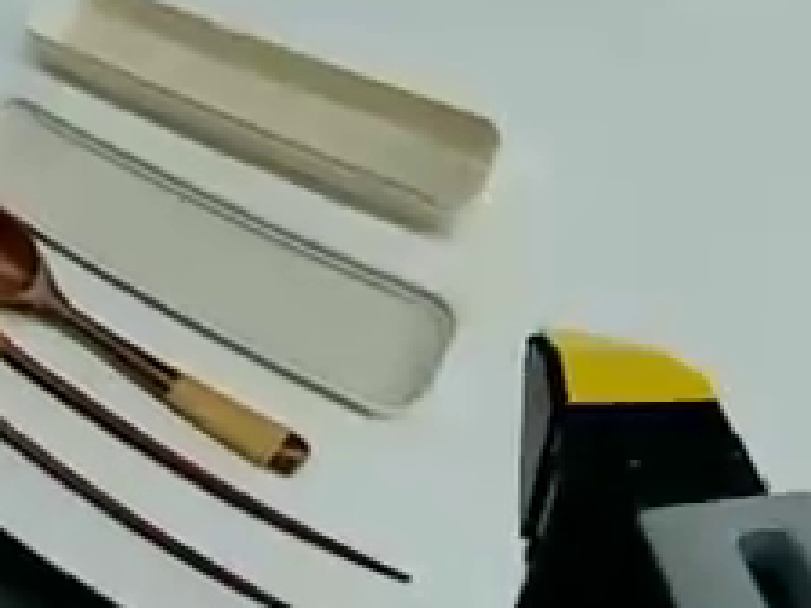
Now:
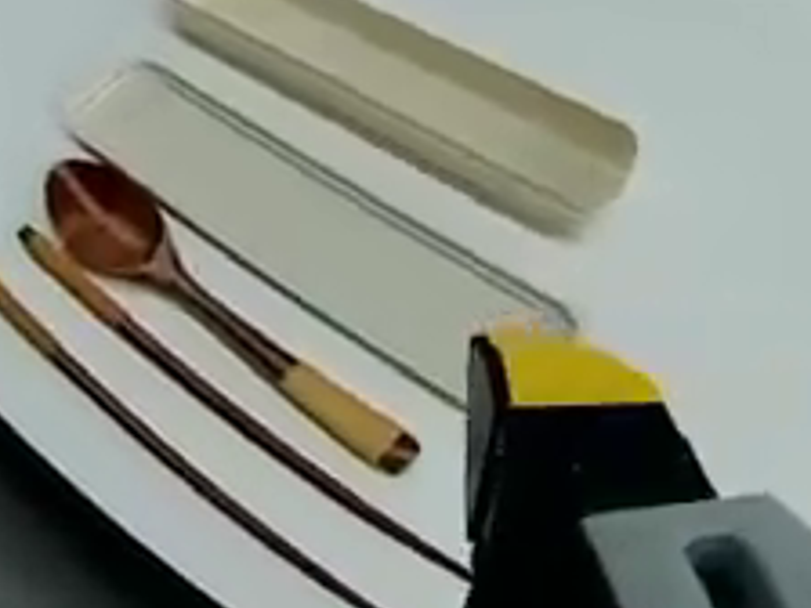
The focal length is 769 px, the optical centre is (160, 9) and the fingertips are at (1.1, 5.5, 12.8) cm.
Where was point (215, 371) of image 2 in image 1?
[100, 389]
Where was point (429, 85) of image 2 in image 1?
[290, 99]
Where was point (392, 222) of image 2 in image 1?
[264, 233]
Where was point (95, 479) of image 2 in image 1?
out of view
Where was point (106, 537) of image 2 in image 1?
[16, 557]
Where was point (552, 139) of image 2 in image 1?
[415, 140]
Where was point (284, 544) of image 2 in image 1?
[185, 549]
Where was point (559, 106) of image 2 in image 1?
[421, 108]
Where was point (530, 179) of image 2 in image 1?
[395, 180]
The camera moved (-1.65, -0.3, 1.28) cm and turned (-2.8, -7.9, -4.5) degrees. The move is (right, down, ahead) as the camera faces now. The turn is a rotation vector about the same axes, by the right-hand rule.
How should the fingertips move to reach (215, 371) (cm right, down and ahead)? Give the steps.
In image 1: (100, 389)
Lens distortion: too large to triangulate
Estimated depth ≈ 26.3 cm
Right of the camera ≈ 2.0 cm
Down from the camera ≈ 13.5 cm
From the fingertips = (right, down, depth) − fingertips = (2.0, 13.5, 26.3) − (1.1, 5.5, 12.8) = (0.9, 8.0, 13.5) cm
Between the fingers? no
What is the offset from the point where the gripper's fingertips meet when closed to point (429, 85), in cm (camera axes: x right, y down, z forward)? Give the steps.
In image 1: (290, 99)
Lens distortion: too large to triangulate
Estimated depth ≈ 34.2 cm
Right of the camera ≈ 12.5 cm
Down from the camera ≈ 3.5 cm
From the fingertips = (right, down, depth) − fingertips = (12.5, 3.5, 34.2) − (1.1, 5.5, 12.8) = (11.4, -2.0, 21.4) cm
Between the fingers? no
